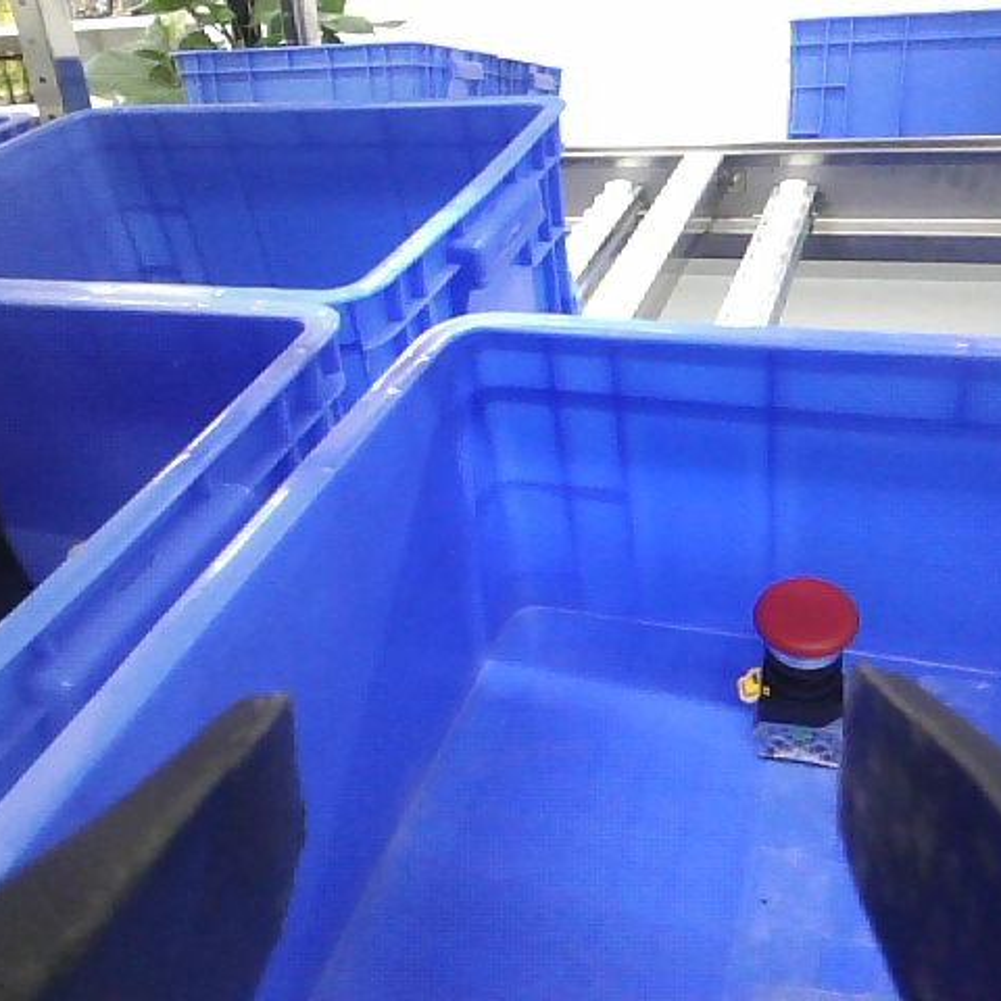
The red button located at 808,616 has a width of 3.7 centimeters.
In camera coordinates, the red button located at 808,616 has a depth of 37.5 centimeters.
